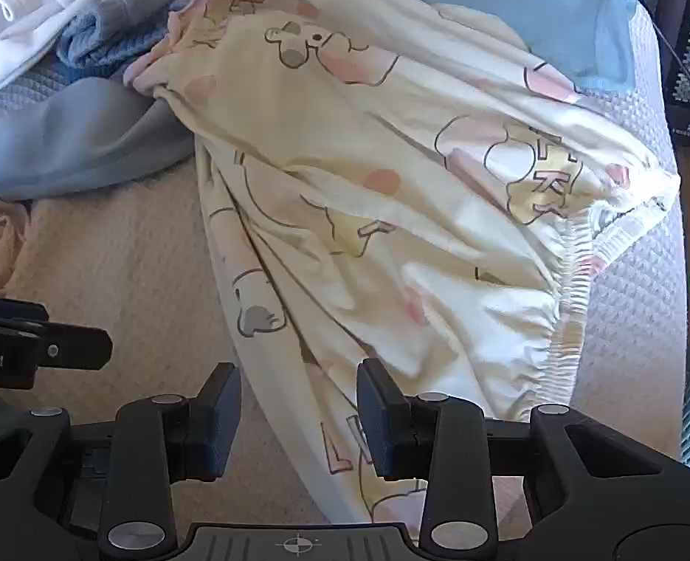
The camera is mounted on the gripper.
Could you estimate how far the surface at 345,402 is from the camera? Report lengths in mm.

238 mm

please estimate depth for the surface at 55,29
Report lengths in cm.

36.8 cm

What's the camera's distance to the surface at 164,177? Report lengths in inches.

14.0 in

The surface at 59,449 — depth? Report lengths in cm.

7.4 cm

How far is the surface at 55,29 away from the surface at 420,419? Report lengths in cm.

43.1 cm

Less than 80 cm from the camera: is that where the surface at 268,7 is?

yes

